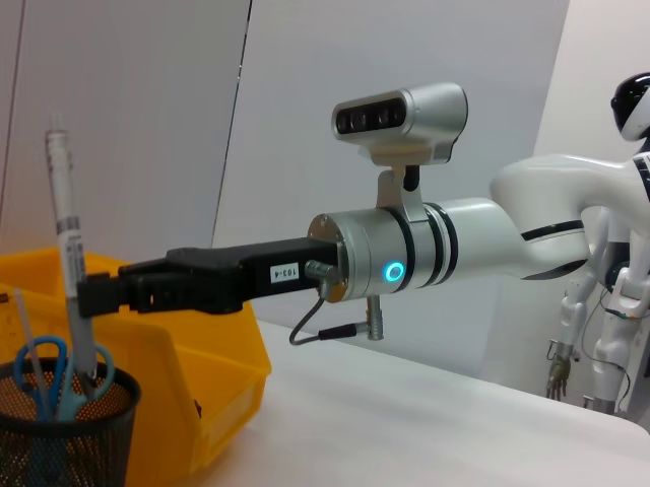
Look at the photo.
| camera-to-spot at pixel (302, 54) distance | 81 centimeters |
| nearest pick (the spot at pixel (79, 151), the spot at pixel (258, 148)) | the spot at pixel (79, 151) |
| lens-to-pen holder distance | 29 centimeters |
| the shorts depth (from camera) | no shorts visible |
